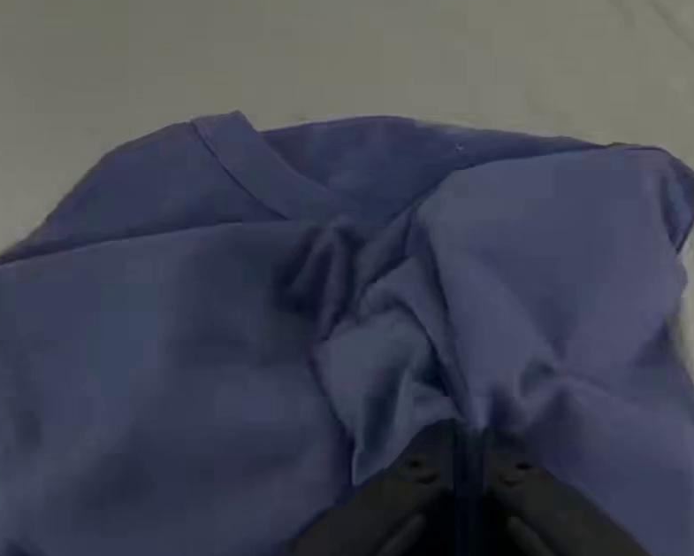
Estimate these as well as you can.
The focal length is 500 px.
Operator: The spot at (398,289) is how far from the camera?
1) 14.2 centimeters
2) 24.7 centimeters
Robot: 1) 14.2 centimeters
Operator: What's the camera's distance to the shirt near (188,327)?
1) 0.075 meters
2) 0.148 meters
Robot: 2) 0.148 meters
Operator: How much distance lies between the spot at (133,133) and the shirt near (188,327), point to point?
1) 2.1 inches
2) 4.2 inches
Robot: 2) 4.2 inches
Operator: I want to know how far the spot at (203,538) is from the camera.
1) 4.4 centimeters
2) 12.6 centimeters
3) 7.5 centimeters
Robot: 2) 12.6 centimeters
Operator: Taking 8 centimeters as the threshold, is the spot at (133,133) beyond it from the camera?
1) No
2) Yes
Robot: 2) Yes
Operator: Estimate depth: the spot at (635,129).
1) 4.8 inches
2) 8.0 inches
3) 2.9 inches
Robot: 2) 8.0 inches
